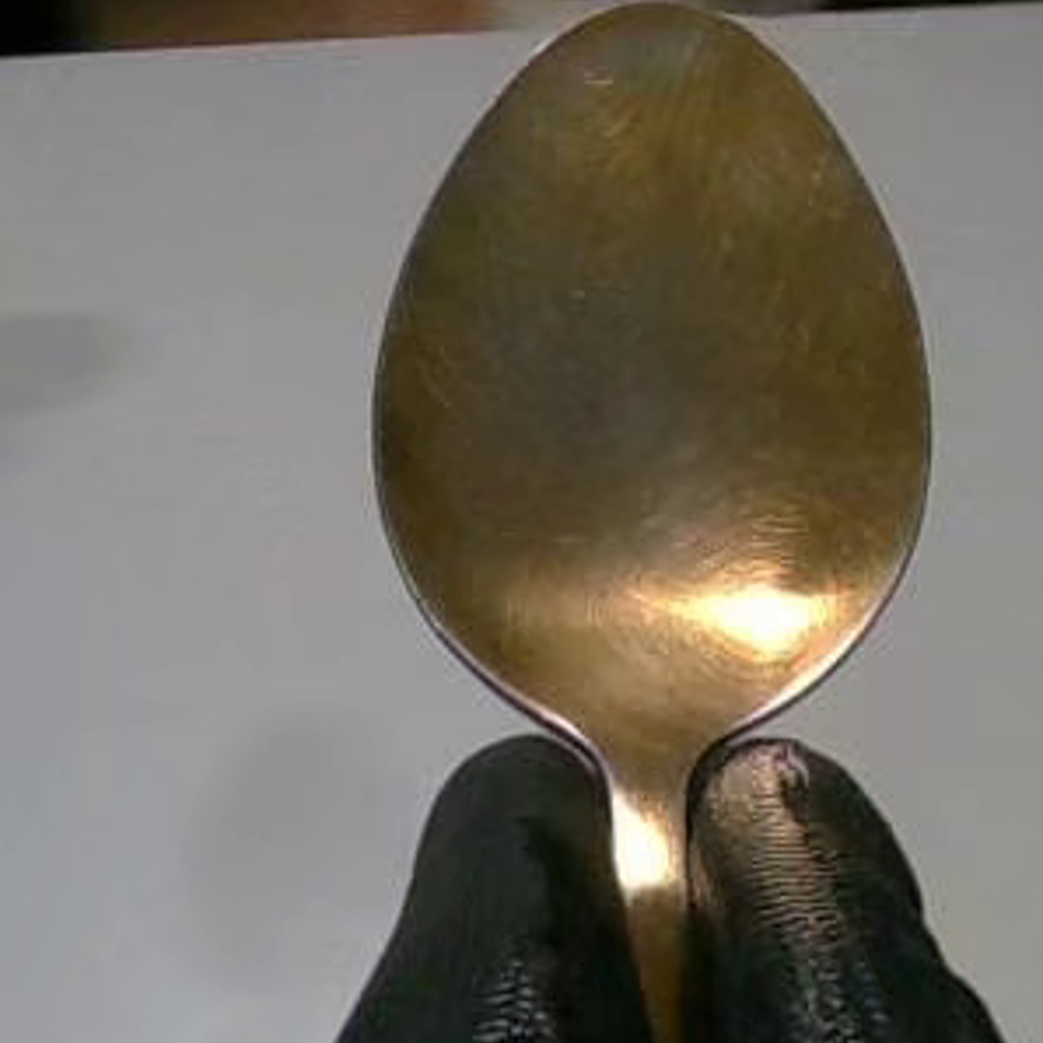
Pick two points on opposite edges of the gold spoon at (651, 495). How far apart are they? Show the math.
Physical size ≈ 4.6 cm
Endpoints: (434, 623), (923, 337)
Size in pixels = √((923 − 434)² + (623 − 337)²) = 566 px
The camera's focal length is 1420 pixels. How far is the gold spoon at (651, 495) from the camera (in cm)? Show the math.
Distance = focal length × physical size ÷ size in pixels = 1420 × 4.6 ÷ 566 = 11.5 cm
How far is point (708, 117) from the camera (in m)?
0.117
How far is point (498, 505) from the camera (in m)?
0.114
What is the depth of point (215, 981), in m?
0.238
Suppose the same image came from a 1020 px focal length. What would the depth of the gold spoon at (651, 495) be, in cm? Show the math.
Distance = focal length × physical size ÷ size in pixels = 1020 × 4.6 ÷ 566 = 8.3 cm
